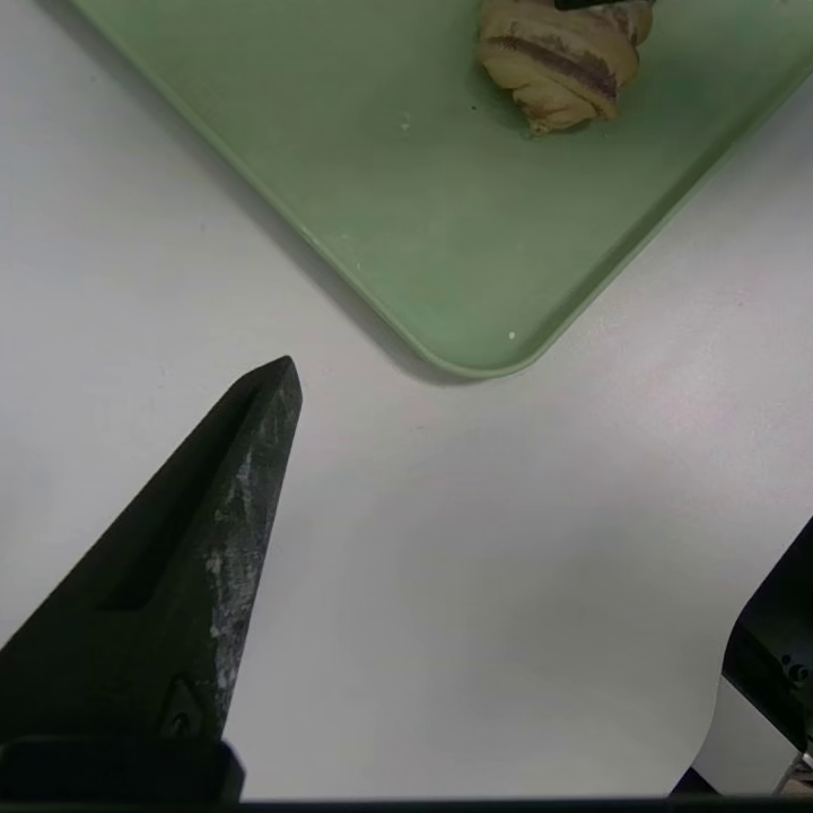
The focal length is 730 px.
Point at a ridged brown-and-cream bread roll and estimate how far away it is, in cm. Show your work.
Pixel: (565, 62)
Endpoints: (483, 67), (638, 67)
Span in pixels = 638 - 483 = 155 px
Actual span ≈ 5.9 cm
Depth = focal length × actual span / span in pixels = 730 × 5.9 / 155 = 27.8 cm
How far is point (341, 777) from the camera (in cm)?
26.0
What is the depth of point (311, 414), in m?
0.266
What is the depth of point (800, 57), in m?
0.337
